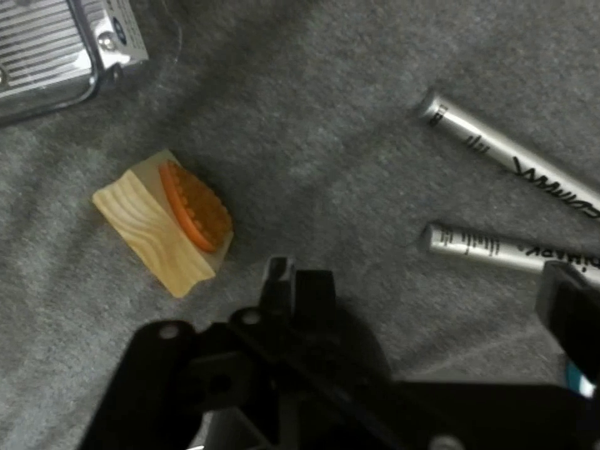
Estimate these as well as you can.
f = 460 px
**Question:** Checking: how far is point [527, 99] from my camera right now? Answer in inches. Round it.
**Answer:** 8 in

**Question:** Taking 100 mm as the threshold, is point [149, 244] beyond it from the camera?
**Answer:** Yes

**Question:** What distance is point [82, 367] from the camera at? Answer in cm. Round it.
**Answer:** 26 cm

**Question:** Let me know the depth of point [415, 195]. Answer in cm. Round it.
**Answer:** 22 cm

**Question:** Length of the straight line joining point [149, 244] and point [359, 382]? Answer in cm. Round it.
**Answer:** 12 cm

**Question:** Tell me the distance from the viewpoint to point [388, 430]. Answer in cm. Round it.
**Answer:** 7 cm

